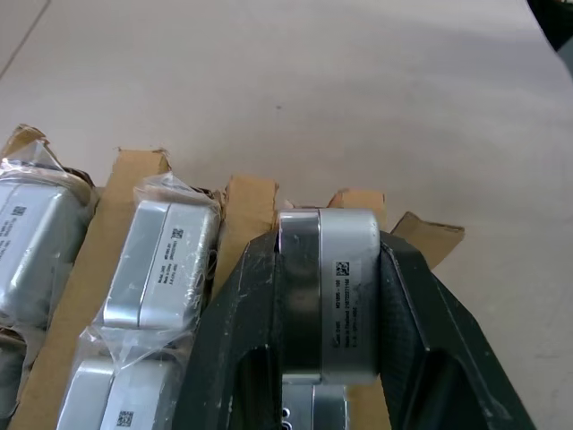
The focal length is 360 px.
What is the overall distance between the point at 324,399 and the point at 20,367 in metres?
0.075

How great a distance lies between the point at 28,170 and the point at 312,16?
0.735 feet

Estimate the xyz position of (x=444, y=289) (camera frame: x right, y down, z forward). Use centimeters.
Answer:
(3.0, 1.4, 6.8)

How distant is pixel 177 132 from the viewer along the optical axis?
0.187 m

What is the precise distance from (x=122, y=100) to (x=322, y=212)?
15.8 centimetres

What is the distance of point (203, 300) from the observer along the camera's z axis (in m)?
0.096

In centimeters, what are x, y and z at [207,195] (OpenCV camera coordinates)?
(-2.5, -0.7, 11.2)

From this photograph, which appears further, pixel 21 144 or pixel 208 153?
pixel 208 153

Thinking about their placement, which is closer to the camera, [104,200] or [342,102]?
[104,200]

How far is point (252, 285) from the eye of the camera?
70 mm

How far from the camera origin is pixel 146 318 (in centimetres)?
8.6

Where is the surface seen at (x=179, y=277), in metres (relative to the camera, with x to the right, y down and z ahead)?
(-0.027, 0.015, 0.092)

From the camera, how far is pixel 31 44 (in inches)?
8.09

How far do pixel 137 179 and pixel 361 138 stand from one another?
133mm

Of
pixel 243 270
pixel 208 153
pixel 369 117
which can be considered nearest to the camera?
pixel 243 270

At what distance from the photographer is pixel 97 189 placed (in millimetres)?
115

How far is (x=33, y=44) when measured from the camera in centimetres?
20.6

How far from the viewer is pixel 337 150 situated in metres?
0.199

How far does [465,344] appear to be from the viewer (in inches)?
2.33

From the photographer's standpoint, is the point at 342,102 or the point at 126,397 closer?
the point at 126,397

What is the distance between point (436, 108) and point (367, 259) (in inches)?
7.45

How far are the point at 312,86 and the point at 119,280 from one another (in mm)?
174

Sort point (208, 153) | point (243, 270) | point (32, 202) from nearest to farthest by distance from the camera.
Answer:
point (243, 270)
point (32, 202)
point (208, 153)
